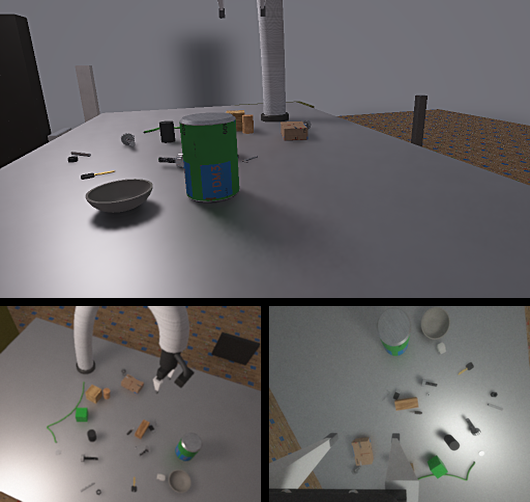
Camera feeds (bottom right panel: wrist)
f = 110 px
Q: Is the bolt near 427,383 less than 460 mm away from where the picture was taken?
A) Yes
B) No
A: A
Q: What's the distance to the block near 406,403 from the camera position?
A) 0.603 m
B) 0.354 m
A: B
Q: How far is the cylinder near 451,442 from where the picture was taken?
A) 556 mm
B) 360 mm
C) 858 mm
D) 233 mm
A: B
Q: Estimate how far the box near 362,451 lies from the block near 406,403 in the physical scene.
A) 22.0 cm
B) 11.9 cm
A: A
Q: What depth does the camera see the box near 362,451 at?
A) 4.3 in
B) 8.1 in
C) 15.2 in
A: C
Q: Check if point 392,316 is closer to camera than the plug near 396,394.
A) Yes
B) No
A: A
